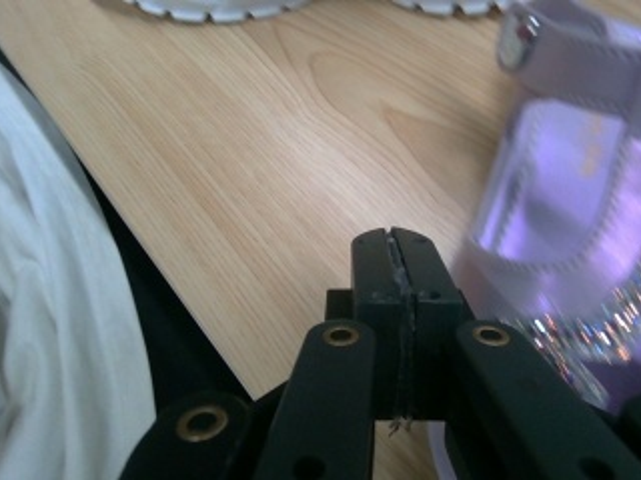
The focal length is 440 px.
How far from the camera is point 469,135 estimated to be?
0.156m

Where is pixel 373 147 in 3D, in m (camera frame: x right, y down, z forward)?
(0.020, -0.034, 0.160)

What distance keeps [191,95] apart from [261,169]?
0.049 m

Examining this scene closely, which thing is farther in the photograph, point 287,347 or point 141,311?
point 141,311

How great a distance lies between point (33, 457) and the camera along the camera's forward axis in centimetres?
19.8

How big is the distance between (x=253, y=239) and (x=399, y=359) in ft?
0.287

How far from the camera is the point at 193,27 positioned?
0.198 meters

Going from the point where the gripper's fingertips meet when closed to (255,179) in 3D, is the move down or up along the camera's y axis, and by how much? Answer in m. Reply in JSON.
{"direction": "up", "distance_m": 0.029}

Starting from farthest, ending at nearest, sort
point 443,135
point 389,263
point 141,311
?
point 141,311 > point 443,135 > point 389,263

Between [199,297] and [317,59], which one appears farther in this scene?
[317,59]

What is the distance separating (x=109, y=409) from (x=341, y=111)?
170 millimetres

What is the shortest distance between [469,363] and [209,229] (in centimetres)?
11.4

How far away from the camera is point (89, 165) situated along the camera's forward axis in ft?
0.577

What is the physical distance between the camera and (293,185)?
0.159m

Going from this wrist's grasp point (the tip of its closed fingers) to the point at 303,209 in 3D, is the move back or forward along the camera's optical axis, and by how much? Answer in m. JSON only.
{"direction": "forward", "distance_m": 0.043}

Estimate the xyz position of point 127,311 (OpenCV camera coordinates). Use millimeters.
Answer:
(-95, 35, 221)

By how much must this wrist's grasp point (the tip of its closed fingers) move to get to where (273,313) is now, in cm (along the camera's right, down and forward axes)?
(-3.2, 1.7, 3.0)

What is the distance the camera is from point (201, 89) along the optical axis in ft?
0.600

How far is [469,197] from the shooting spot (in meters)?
0.147

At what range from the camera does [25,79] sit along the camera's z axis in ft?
0.655

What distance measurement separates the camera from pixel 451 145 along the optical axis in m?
0.156

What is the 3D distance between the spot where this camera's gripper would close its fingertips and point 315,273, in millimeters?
38

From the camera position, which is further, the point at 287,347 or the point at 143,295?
the point at 143,295

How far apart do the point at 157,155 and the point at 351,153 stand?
7.5 centimetres

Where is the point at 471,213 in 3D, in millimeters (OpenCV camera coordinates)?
(51, -9, 145)

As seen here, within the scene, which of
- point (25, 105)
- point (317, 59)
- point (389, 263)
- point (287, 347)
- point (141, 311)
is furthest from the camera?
point (25, 105)

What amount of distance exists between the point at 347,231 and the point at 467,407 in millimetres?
89
